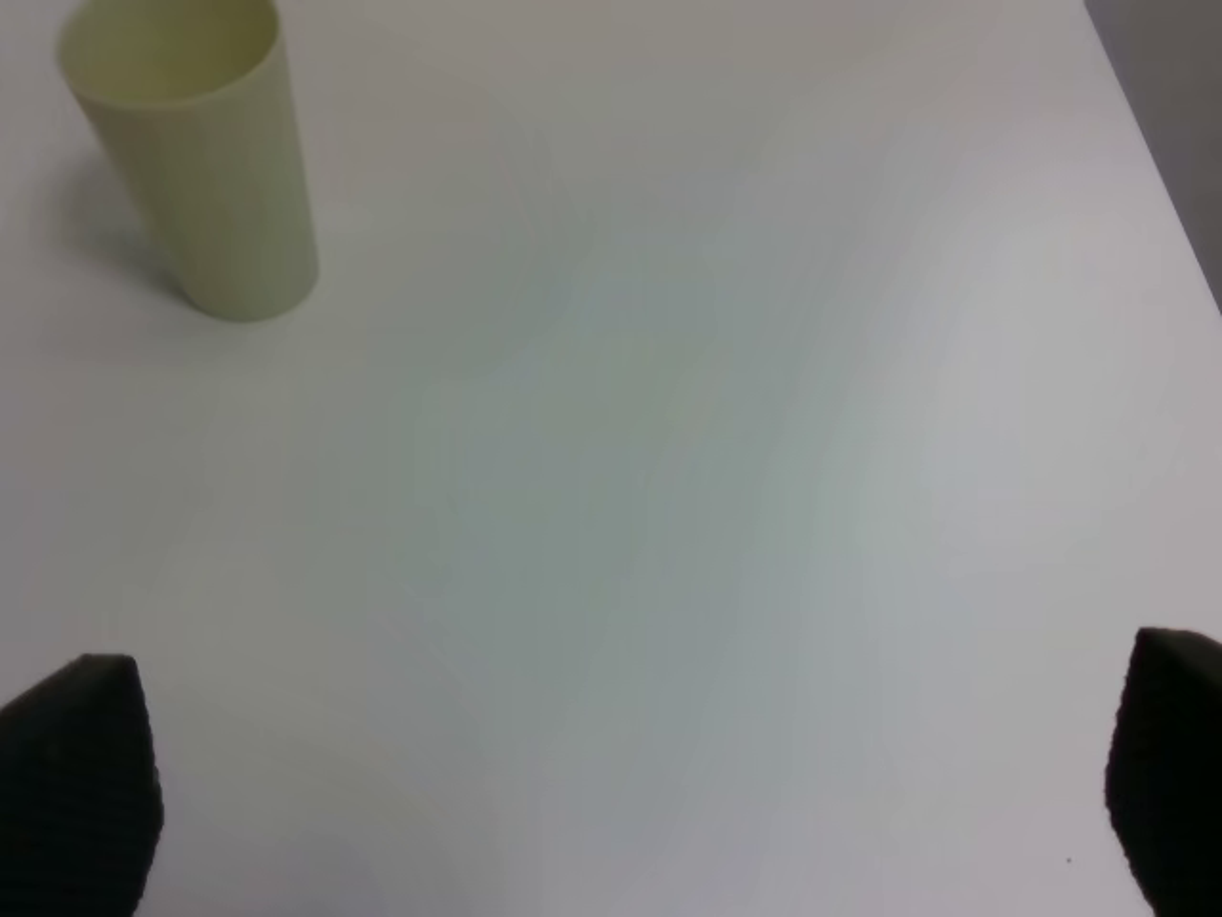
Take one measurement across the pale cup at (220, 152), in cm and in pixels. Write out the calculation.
Physical size ≈ 6.1 cm
Edges: (118, 169), (300, 139)
Apparent size = √((300 − 118)² + (169 − 139)²) = 184 px
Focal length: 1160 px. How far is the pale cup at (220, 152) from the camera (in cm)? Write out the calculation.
Depth = focal length × physical size / apparent size = 1160 × 6.1 / 184 = 38.5 cm
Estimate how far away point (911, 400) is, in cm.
46.2
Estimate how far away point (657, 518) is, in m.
0.418
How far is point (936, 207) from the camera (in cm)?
53.5
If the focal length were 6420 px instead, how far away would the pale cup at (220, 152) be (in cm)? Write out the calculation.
Depth = focal length × physical size / apparent size = 6420 × 6.1 / 184 = 212.8 cm
